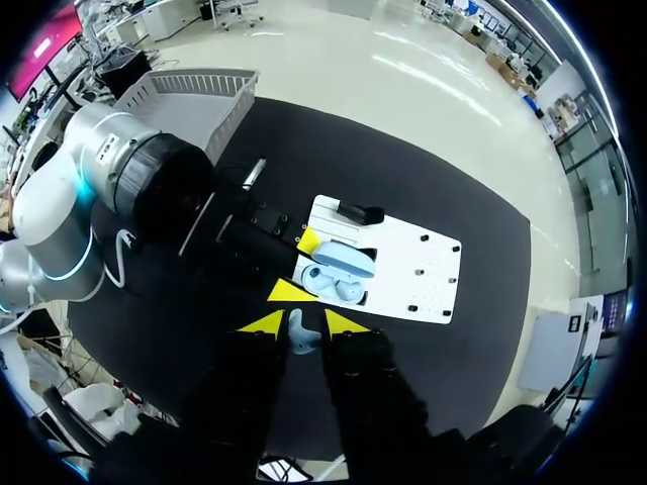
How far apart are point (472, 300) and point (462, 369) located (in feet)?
0.49

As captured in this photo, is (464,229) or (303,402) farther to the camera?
(464,229)

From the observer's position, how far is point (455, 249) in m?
0.33

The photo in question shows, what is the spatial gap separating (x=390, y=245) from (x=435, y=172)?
0.658 ft

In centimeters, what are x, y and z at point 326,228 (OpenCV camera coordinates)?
(2.2, -1.0, 31.9)

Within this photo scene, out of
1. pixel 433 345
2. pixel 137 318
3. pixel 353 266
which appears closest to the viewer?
pixel 353 266

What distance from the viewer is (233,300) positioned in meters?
0.28

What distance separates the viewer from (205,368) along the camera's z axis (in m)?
0.25

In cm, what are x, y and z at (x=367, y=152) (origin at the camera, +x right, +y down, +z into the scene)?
(10.3, -15.4, 36.4)

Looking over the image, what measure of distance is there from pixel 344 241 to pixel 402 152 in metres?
0.23

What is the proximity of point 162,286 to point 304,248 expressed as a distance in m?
0.27

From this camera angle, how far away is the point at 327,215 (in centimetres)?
32.3

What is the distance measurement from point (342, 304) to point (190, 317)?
0.23 metres

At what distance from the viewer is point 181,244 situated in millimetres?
146

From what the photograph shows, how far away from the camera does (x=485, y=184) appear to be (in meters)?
0.40

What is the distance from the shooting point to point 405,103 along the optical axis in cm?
41.7

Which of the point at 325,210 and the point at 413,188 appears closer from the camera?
the point at 325,210

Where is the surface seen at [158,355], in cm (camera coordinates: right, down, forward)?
(-25.5, 20.0, 24.6)

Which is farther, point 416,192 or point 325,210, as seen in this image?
point 416,192

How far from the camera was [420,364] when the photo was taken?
288 millimetres

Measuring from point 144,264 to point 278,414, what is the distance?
0.33 metres

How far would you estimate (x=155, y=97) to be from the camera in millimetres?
352

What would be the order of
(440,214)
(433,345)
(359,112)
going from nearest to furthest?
(433,345) → (440,214) → (359,112)
